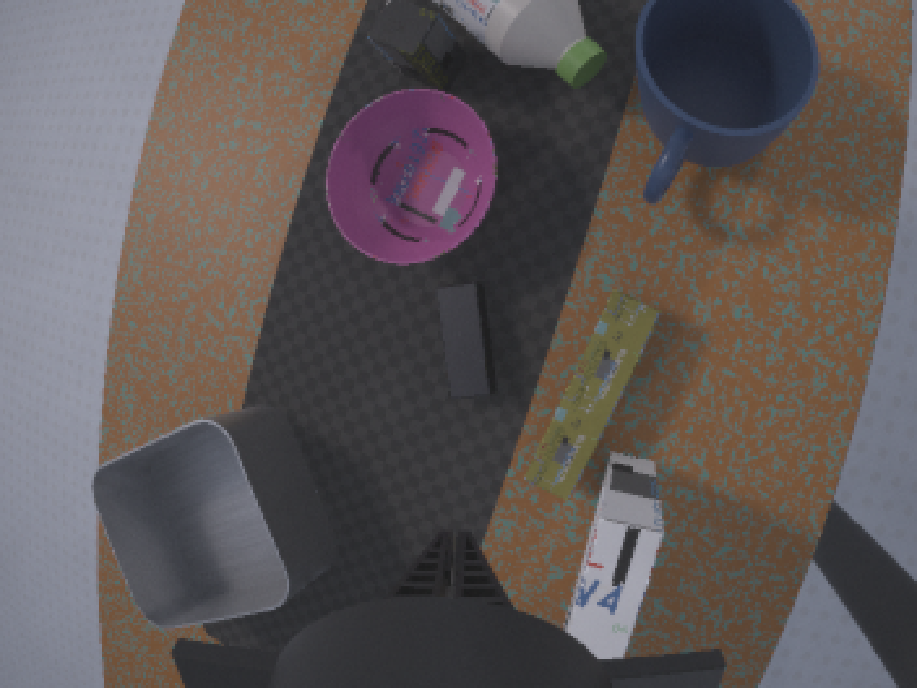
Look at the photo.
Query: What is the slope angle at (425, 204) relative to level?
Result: approximately 0°
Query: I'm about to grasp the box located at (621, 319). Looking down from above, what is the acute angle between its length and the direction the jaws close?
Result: approximately 65°
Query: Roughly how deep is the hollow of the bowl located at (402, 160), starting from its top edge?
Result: approximately 43 mm
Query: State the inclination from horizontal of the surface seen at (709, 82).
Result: approximately 0°
